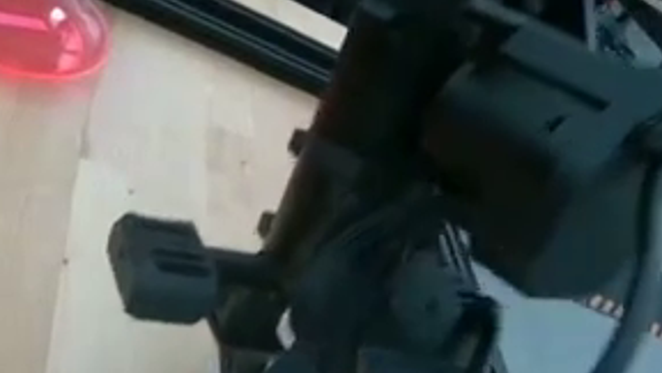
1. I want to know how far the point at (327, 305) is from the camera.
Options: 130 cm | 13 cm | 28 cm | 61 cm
28 cm
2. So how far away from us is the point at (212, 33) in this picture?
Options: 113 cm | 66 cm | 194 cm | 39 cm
66 cm
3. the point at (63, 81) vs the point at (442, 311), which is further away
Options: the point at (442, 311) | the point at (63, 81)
the point at (63, 81)
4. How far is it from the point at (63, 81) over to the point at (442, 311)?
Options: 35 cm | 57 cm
35 cm
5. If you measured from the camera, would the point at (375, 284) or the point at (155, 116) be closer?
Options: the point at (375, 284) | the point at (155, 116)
the point at (375, 284)
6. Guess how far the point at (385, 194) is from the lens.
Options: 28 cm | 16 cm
28 cm
